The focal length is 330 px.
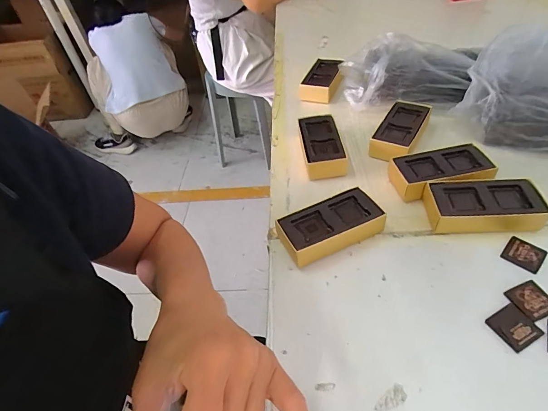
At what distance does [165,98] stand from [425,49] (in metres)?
1.518

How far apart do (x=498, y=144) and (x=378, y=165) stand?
16.9 centimetres

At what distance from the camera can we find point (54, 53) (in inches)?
83.01

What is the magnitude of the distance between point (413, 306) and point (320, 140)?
26.2 centimetres

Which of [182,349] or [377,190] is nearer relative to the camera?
[182,349]

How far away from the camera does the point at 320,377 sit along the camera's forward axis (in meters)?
0.293

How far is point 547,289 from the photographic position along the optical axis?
328mm

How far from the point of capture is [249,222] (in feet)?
4.837

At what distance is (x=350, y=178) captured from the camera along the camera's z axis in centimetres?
46.8

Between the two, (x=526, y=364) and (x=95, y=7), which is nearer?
(x=526, y=364)

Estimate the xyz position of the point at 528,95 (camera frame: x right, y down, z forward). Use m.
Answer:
(0.339, -0.147, 0.447)

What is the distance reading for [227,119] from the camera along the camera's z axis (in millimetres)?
2258

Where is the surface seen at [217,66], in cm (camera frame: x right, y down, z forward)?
(-22.3, -55.5, 133.2)

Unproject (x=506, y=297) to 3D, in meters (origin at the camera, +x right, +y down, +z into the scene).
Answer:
(0.225, 0.089, 0.325)

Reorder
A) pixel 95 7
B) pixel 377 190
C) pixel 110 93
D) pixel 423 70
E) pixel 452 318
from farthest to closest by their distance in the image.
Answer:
pixel 95 7 > pixel 110 93 > pixel 423 70 > pixel 377 190 > pixel 452 318

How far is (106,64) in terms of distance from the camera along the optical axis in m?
1.801

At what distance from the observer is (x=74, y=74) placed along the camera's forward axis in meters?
2.220

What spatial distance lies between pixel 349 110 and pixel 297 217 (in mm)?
283

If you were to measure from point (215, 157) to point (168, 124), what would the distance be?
0.309 metres

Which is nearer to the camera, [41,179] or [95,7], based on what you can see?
[41,179]

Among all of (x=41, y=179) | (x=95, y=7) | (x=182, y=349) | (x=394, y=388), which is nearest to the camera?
(x=182, y=349)

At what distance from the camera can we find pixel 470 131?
0.505m

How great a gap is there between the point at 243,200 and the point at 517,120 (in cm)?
120.5
